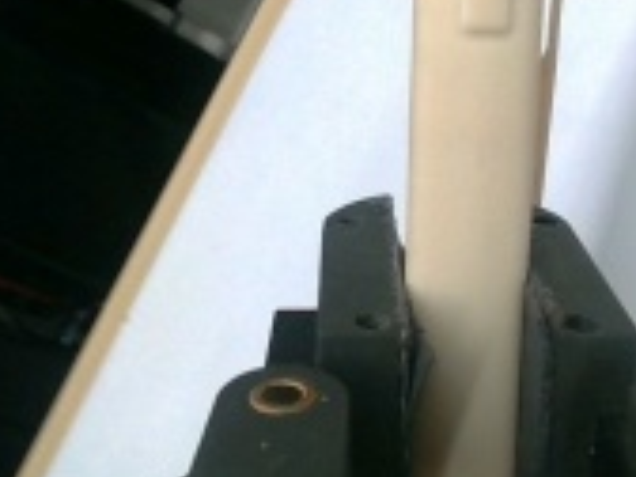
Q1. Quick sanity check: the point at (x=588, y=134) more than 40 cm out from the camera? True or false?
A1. false

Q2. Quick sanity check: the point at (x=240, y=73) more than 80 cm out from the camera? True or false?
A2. false

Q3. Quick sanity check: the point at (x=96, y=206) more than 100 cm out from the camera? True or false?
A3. true

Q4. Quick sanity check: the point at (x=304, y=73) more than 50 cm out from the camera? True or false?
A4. false

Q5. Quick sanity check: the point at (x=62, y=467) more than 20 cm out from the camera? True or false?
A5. true

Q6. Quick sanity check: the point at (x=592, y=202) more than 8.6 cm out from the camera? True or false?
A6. true

